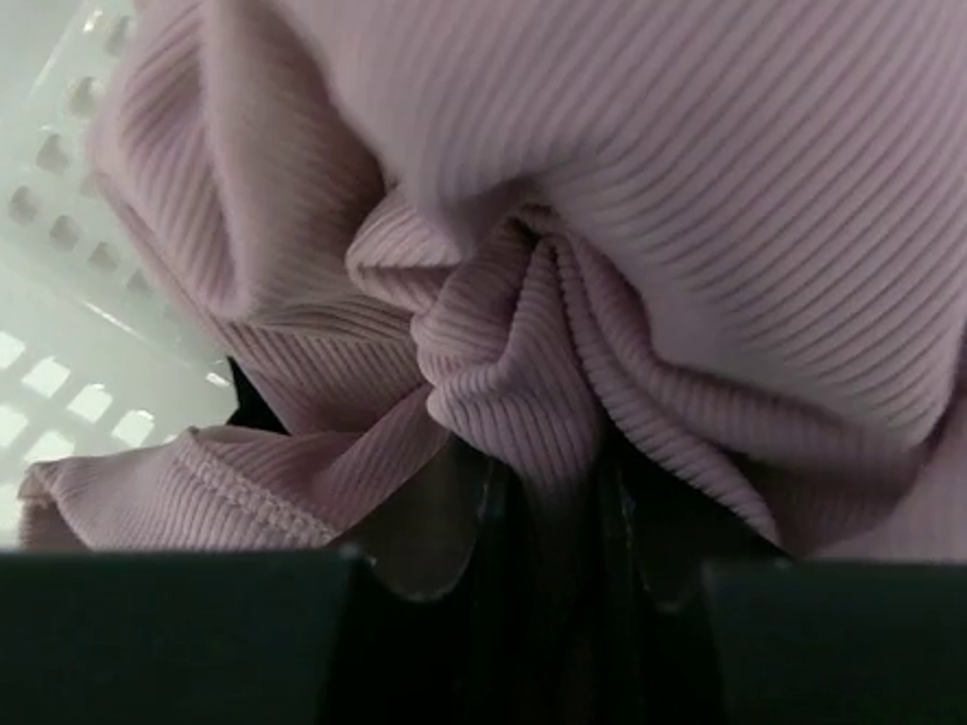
How far left or right should I steer the arm to line up with the white basket located at (29, 343)?
A. 119 millimetres left
B. 119 millimetres right
=> A.
